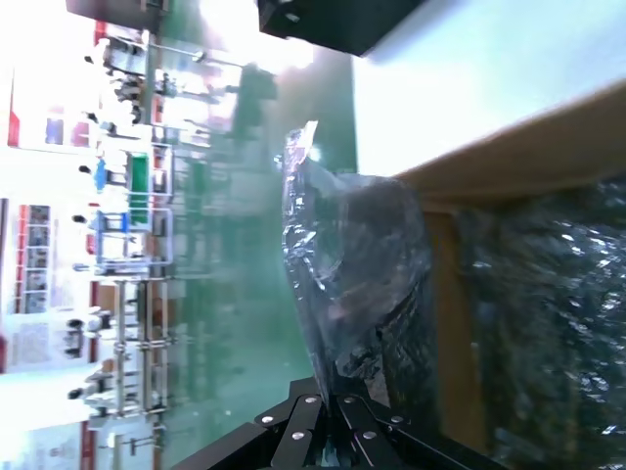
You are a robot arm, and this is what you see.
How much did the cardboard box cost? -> I can't tell the price of the box from a photo.
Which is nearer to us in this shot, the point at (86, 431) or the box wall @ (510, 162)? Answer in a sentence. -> It's the box wall @ (510, 162).
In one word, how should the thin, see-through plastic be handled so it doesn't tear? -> Gently
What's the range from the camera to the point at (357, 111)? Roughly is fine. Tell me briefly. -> 22 inches, roughly.
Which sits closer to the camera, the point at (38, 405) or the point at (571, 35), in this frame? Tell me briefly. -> Closer: the point at (571, 35)
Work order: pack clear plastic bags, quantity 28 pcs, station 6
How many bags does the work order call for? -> 28 pcs
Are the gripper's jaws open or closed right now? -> Closed, pinching the plastic
